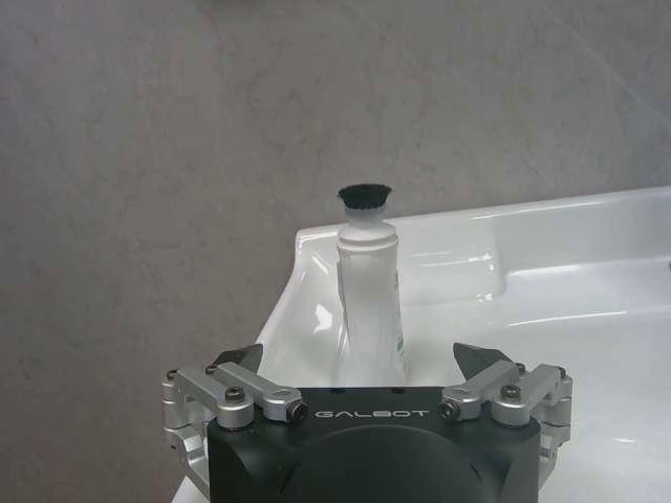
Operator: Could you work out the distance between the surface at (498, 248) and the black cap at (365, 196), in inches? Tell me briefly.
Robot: Looks like 9.0 in.
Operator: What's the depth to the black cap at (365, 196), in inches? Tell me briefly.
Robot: About 9.5 in.
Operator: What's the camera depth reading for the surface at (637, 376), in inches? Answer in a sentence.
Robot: The camera is 12.4 in from the surface at (637, 376).
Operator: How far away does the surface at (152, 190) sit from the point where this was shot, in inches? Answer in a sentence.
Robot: Its depth is about 18.7 in.
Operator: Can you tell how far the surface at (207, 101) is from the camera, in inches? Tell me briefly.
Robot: 16.9 in, roughly.
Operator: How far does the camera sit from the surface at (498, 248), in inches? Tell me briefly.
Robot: Somewhere near 16.3 in.
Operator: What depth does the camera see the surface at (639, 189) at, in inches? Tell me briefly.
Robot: Roughly 16.2 in.
